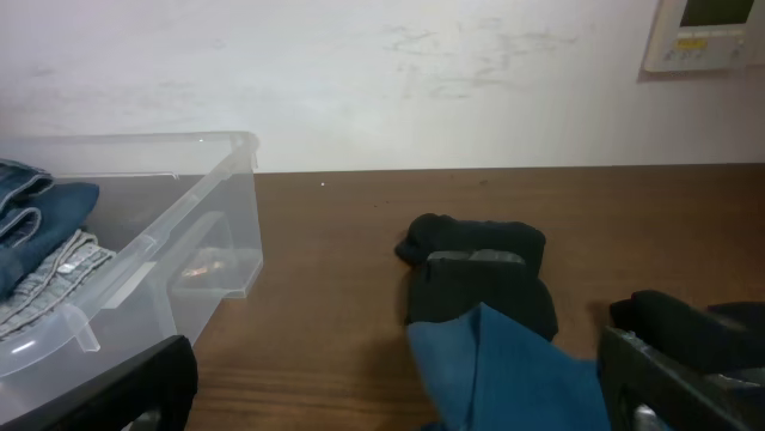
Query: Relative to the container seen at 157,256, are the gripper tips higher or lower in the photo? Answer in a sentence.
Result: The gripper tips are lower in the photo.
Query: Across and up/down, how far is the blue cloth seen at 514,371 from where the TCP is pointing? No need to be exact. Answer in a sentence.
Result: Slide 3 in to the right and 3 in down.
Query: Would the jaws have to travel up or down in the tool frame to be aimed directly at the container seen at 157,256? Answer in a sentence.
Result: In the gripper's own frame, pointing straight at the container seen at 157,256 requires the gripper to move down.
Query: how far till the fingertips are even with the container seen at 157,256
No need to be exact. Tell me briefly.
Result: About 5 in.
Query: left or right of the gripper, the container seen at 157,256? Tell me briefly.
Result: Left.
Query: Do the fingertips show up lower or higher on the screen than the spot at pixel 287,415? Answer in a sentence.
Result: The fingertips are higher in the camera image.
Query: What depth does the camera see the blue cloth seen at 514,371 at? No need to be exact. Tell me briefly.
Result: 8 in.
